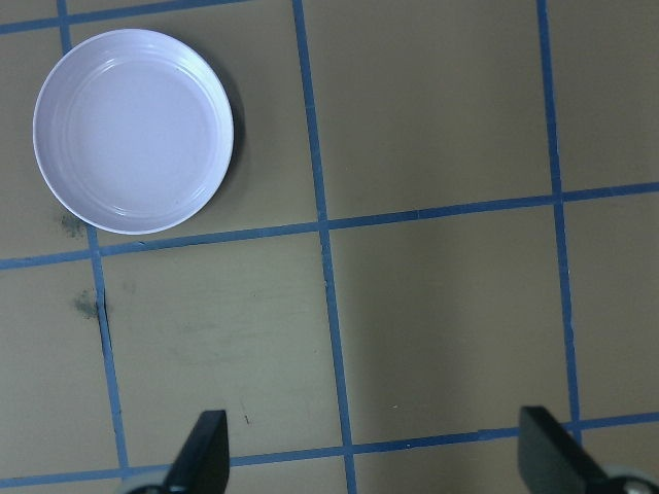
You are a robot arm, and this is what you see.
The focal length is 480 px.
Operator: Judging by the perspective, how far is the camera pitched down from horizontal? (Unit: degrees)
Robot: 86 deg
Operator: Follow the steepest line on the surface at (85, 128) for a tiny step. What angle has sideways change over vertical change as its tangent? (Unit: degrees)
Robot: 84 deg
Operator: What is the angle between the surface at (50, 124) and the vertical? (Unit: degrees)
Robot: 51 deg
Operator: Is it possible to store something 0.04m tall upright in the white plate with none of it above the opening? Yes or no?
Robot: no
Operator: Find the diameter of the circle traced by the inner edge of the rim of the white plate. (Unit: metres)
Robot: 0.19m
